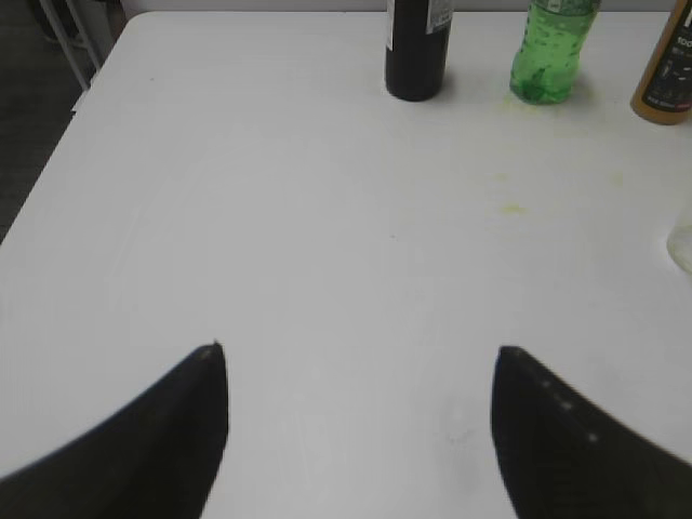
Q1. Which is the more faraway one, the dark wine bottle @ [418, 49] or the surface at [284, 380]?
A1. the dark wine bottle @ [418, 49]

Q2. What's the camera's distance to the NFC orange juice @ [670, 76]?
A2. 50.4 cm

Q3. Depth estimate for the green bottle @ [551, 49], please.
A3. 51.9 cm

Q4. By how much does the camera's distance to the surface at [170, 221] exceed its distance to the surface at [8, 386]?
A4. 9.6 cm

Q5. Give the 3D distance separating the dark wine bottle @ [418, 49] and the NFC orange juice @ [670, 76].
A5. 23.8 cm

